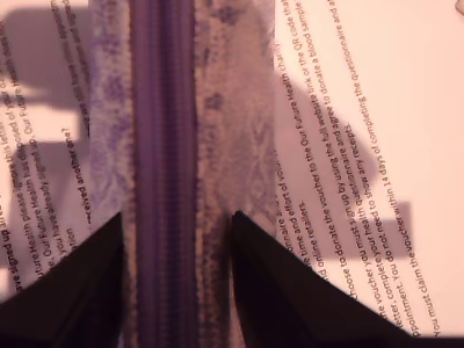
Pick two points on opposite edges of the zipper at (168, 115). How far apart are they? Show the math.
Real size ≈ 1.2 cm
Opposite edges: (135, 116), (195, 115)
Size in pixels = √((195 − 135)² + (116 − 115)²) = 60 px
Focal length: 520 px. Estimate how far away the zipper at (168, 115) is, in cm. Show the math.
Distance = focal length × real size ÷ size in pixels = 520 × 1.2 ÷ 60 = 10.4 cm
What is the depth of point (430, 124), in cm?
19.9
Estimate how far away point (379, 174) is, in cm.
19.6
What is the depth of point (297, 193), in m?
0.194
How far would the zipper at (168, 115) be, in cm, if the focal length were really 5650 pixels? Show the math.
Distance = focal length × real size ÷ size in pixels = 5650 × 1.2 ÷ 60 = 113.0 cm
